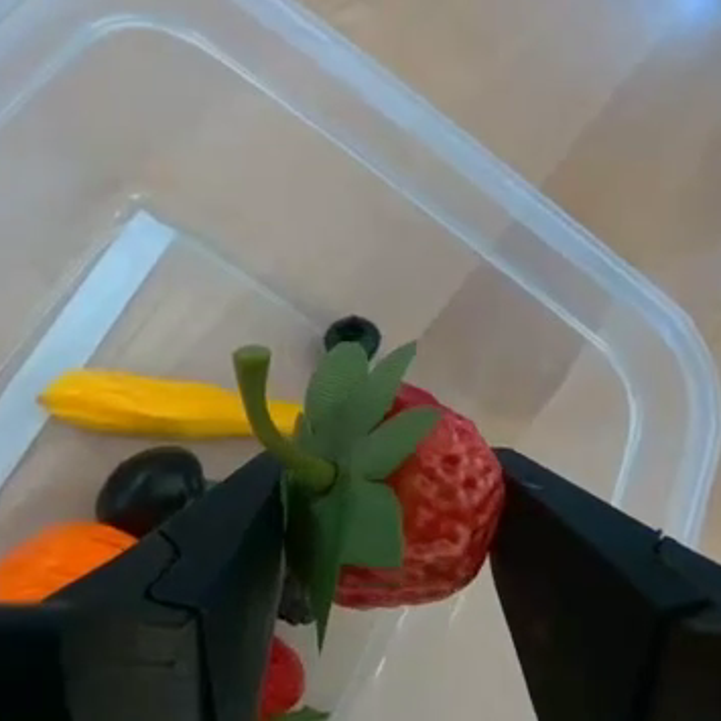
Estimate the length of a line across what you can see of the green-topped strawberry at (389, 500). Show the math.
Physical span ≈ 3.9 cm
Edge pixels: (347, 344), (417, 601)
Span in the image = √((417 - 347)² + (601 - 344)²) = 266 px
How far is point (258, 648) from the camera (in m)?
0.08
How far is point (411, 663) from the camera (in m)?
0.18
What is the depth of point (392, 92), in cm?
13.5
